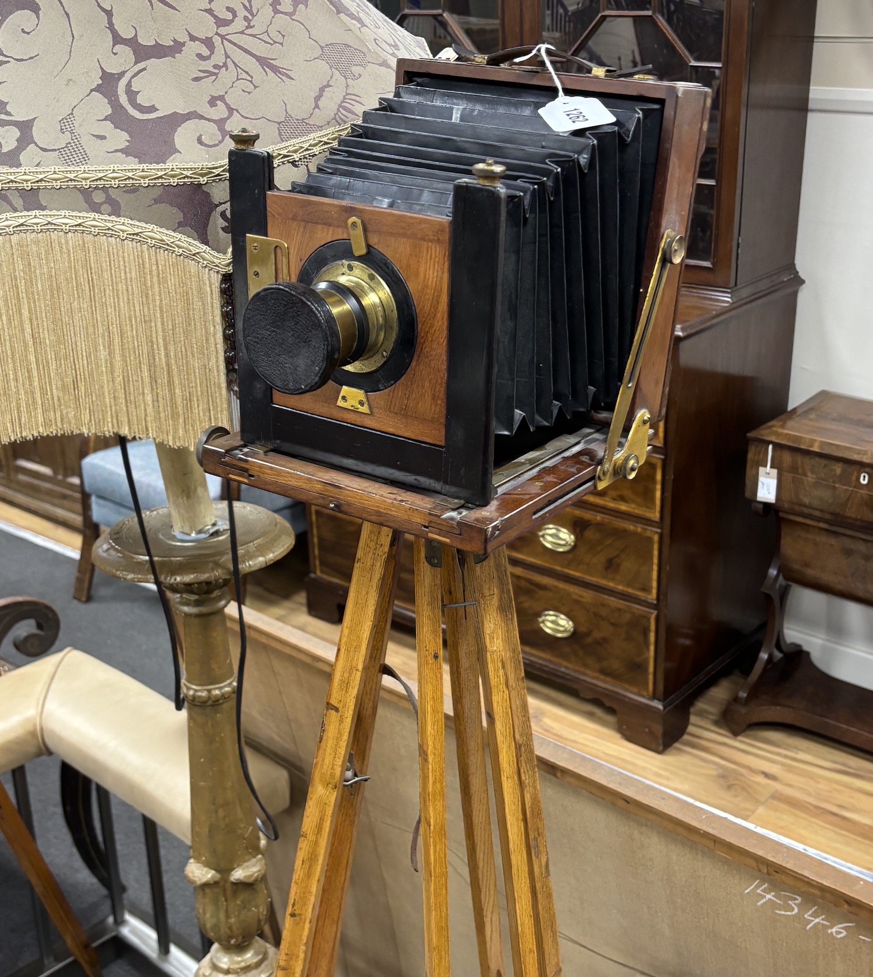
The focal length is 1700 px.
The blue upholstered stool seen at x=149, y=493 appears at a camera distance of 10.9 ft.
The black cable seen at x=242, y=675 is at a depth of 5.7 ft.
Between the spot at pixel x=862, y=763 and the auction tag seen at x=575, y=113, the greater distance from the camera belongs to the spot at pixel x=862, y=763.
In this image, the depth of the brass strut seen at x=632, y=373 is roughly 4.5 ft.
From where the picture was taken, the antique bellows camera seen at x=465, y=279 is about 4.1 ft away.
